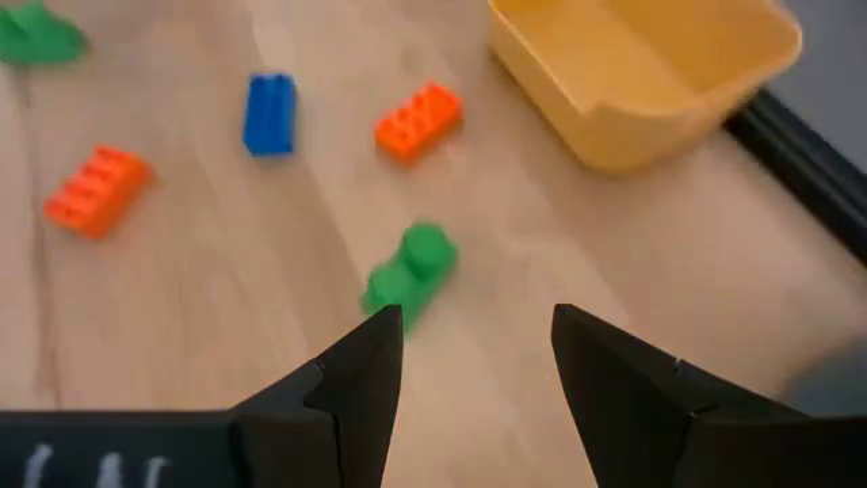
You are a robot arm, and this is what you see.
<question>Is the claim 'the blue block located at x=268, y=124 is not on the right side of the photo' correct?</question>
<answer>yes</answer>
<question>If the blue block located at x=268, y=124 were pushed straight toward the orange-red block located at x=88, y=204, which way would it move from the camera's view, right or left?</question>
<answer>left</answer>
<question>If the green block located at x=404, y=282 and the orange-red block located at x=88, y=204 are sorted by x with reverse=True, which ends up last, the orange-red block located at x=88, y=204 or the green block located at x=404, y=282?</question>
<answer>the orange-red block</answer>
